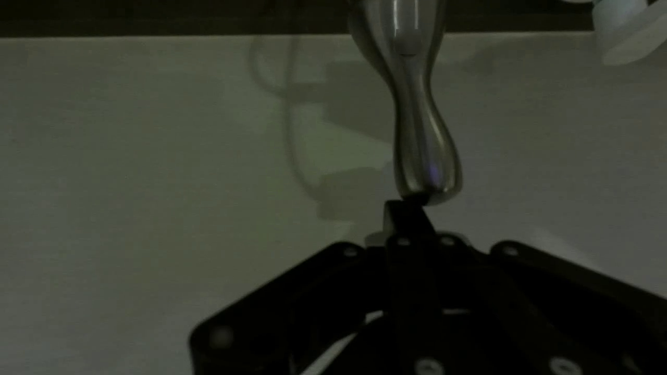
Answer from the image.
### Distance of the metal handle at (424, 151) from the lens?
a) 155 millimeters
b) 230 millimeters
a) 155 millimeters

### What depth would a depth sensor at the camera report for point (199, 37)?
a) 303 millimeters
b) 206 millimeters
a) 303 millimeters

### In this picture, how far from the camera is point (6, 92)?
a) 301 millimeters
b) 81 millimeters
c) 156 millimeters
a) 301 millimeters

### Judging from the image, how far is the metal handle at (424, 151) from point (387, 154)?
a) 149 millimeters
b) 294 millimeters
a) 149 millimeters

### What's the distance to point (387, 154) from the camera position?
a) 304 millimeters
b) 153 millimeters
a) 304 millimeters

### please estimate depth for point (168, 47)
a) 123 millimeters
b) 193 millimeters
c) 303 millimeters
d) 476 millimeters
c) 303 millimeters

